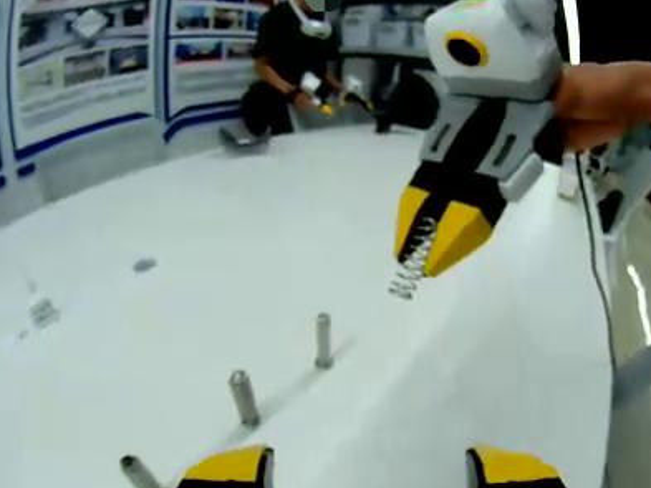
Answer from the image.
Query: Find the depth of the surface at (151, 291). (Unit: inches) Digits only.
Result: 16.1
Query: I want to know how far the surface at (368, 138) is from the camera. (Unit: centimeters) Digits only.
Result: 137.7
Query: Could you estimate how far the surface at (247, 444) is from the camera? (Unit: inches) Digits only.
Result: 9.2
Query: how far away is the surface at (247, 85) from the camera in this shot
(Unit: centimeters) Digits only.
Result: 242.6
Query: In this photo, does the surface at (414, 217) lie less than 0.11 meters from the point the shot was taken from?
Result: No.
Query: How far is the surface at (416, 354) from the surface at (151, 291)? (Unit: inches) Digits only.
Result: 12.9
